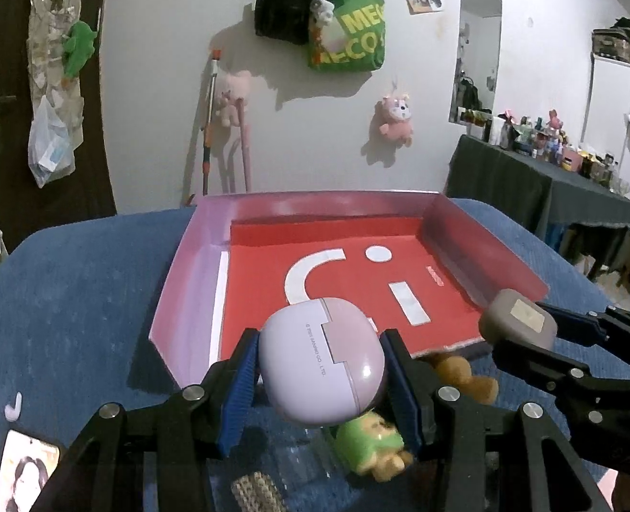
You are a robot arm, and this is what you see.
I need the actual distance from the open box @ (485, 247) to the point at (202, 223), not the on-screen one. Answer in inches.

12.7in

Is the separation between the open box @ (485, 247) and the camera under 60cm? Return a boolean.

True

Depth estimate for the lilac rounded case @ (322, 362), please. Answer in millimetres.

94mm

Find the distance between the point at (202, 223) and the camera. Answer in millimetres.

322mm

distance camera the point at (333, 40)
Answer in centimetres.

93.5cm

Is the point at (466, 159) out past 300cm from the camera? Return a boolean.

False

